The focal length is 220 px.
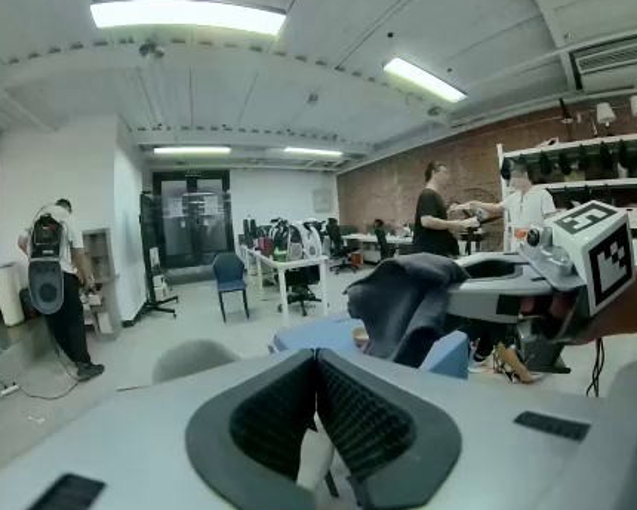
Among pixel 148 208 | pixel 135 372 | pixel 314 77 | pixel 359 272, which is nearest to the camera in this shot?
pixel 135 372

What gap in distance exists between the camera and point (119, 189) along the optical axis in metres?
2.368

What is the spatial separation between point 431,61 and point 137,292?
510.6cm

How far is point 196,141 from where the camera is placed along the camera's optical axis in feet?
10.717

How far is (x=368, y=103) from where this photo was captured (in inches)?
117.63

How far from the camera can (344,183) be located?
20.165ft

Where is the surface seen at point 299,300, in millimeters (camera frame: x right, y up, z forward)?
(-259, -639, 3128)

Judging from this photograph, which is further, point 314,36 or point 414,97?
point 414,97

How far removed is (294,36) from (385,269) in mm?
2496

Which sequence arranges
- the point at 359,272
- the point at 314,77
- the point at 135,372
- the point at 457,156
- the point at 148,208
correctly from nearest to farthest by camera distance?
the point at 135,372
the point at 314,77
the point at 148,208
the point at 457,156
the point at 359,272

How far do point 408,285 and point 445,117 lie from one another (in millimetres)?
4385

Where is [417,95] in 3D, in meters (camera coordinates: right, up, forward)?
(1.497, 2.365, 2.750)

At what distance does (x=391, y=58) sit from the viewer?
151.6 cm

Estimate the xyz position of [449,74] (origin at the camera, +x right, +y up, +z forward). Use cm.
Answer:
(170.0, 226.9, 212.9)

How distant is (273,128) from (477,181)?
146.28 inches

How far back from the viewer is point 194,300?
361.4 centimetres

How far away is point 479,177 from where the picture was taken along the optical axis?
3.158m

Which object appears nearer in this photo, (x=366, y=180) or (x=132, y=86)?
(x=132, y=86)

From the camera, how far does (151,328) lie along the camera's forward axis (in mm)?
2477

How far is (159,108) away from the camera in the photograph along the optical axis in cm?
234.7

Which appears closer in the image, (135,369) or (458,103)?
(135,369)

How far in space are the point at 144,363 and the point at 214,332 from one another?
0.854 metres

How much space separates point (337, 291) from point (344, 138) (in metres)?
3.253
